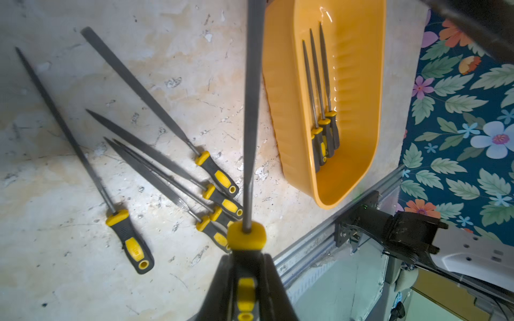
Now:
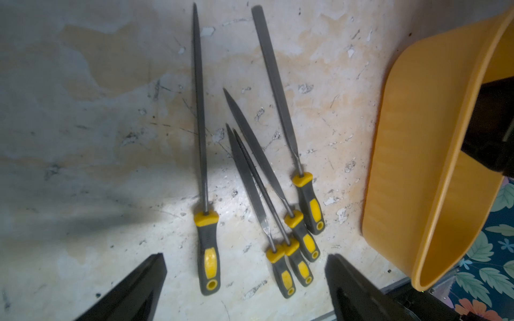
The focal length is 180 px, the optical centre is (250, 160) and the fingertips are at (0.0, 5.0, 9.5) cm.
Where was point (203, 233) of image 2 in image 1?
[117, 230]
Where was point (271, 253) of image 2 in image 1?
[198, 224]
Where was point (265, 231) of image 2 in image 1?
[184, 209]
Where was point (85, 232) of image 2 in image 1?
[5, 263]
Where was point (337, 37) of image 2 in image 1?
[188, 28]
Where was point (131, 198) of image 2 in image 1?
[37, 224]
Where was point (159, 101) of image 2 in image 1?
[23, 140]
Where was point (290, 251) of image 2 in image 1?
[215, 217]
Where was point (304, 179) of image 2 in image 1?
[201, 158]
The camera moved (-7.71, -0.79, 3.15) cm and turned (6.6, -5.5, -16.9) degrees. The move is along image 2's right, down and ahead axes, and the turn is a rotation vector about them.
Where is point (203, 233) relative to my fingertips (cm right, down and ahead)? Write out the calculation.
In image 1: (117, 230)
Lens distortion: small
With the camera's turn undone = (117, 230) rotated by (-6.6, 5.5, 16.9) degrees = (121, 210)
Parallax in x = 121 - 203 = -82 px
Pixels from centre = 121 - 250 = -129 px
Depth = (focal length * move right - pixels from centre * move ahead) / parallax = (180 * (-7.71) - (-129) * 3.15) / (-82) = (-1387.8 - (-406.35)) / (-82) = -981.45 / (-82) = 12.0 cm
Right of the camera ~ -3.1 cm
Down from the camera ~ 4.5 cm
Offset = (right, down, depth) - fingertips = (-3.1, 4.5, 12.0) - (0.0, 5.0, 9.5) = (-3.1, -0.5, 2.5) cm
Between the fingers? no
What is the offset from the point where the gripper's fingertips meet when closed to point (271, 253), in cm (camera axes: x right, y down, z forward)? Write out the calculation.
In image 1: (198, 224)
Lens distortion: small
With the camera's turn undone = (198, 224) rotated by (-6.6, 5.5, 16.9) degrees = (195, 230)
Parallax in x = 195 - 271 = -76 px
Pixels from centre = 195 - 250 = -55 px
Depth = (focal length * move right - pixels from centre * move ahead) / parallax = (180 * (-7.71) - (-55) * 3.15) / (-76) = (-1387.8 - (-173.25)) / (-76) = -1214.55 / (-76) = 16.0 cm
Right of the camera ~ 1.9 cm
Down from the camera ~ 7.7 cm
Offset = (right, down, depth) - fingertips = (1.9, 7.7, 16.0) - (0.0, 5.0, 9.5) = (1.9, 2.7, 6.5) cm
Between the fingers? no
